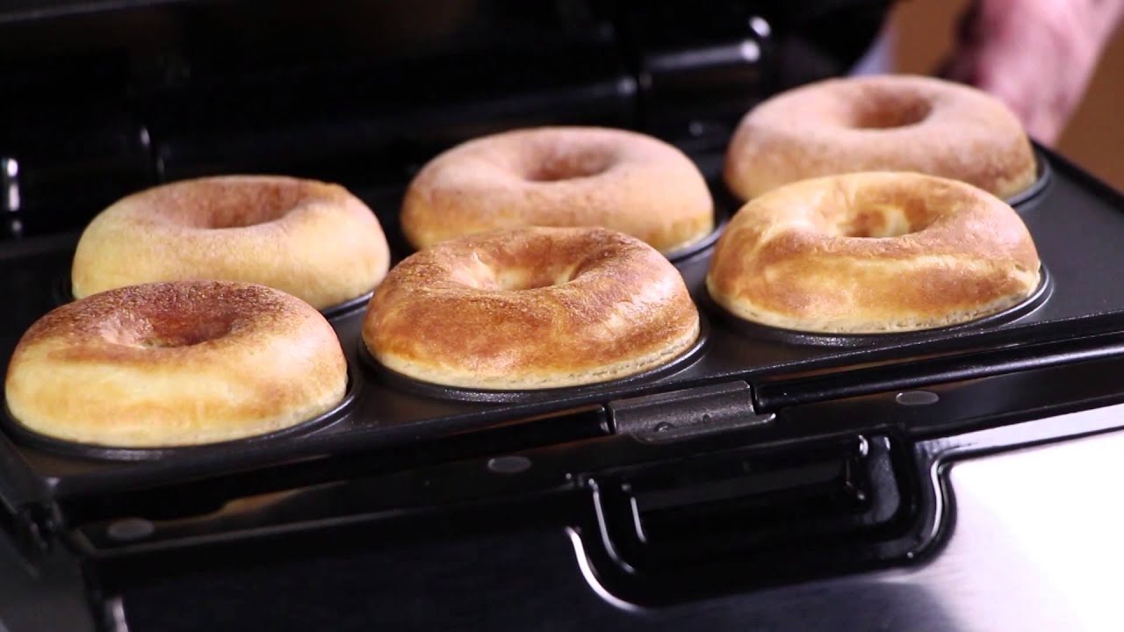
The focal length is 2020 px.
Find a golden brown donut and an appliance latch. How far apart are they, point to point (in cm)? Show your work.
Golden brown donut: at (874, 255), depth: about 47.8 cm
Appliance latch: at (687, 412), depth: about 44.6 cm
Gap across the image: about 5.8 cm
Depth gap = 47.8 - 44.6 = 3.2 cm
Total distance = sqrt(gap across the image^2 + depth gap^2) = sqrt(5.8^2 + 3.2^2) = 6.6 cm
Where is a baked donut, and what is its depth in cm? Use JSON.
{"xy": [529, 309], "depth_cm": 46.0}
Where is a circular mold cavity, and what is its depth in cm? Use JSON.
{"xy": [888, 335], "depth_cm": 47.3}
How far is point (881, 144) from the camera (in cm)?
54.8
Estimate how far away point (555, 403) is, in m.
0.443
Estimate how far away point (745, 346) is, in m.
0.477
